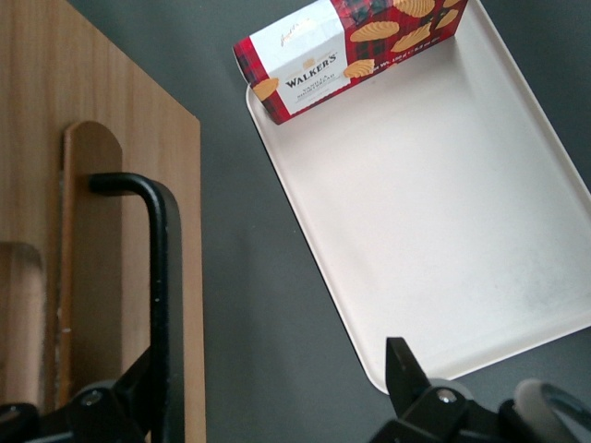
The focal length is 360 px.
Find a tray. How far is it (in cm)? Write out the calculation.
Location: (438, 194)
Edges: (384, 72), (508, 356)
Size in pixels = sqrt((508 - 384)^2 + (356 - 72)^2) = 310 px
Actual size: about 31.9 cm
Depth = focal length * actual size / size in pixels = 360 * 31.9 / 310 = 37.0 cm
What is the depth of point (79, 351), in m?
0.13
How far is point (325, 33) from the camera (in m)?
0.29
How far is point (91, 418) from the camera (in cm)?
9.0
